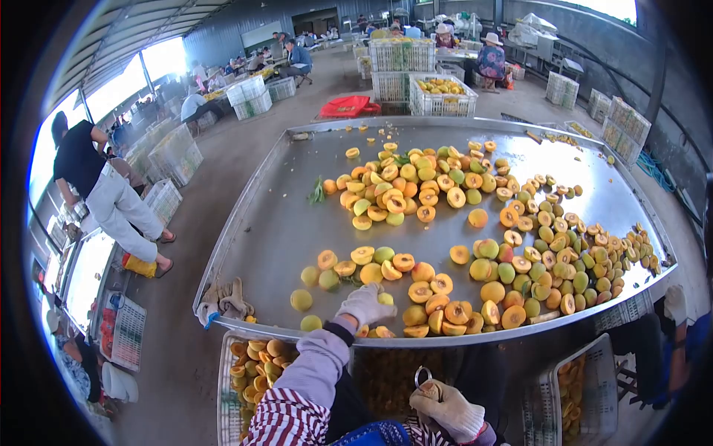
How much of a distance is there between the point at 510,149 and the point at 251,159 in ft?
6.976

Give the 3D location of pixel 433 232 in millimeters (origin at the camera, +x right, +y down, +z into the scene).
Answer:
(183, 24, 703)

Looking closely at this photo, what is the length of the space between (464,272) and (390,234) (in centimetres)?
25.9

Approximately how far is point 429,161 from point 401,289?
43.0 cm

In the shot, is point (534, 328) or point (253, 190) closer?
point (534, 328)

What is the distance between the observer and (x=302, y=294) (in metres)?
0.566

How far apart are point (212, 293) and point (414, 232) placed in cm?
69.5

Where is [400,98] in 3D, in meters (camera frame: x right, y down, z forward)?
(0.220, -1.074, 1.726)

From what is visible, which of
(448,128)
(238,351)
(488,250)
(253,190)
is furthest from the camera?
(448,128)

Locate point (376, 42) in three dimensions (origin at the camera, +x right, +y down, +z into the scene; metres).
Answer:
(0.014, -1.408, 1.350)

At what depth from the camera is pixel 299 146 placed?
1132mm

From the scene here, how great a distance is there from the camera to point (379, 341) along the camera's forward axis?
456 millimetres

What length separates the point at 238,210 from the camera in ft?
2.631

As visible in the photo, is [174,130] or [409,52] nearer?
[409,52]

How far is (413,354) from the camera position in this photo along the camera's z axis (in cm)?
78.6

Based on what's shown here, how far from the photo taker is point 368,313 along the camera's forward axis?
429 mm

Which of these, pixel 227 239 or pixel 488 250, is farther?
pixel 227 239

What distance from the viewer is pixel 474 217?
68.8 cm

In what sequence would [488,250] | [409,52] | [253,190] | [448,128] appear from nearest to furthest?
1. [488,250]
2. [253,190]
3. [448,128]
4. [409,52]

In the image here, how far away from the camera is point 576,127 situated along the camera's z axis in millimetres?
1584

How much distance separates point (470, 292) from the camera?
1.865ft

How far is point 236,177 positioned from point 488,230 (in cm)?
196.8

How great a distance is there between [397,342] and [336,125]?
1112mm
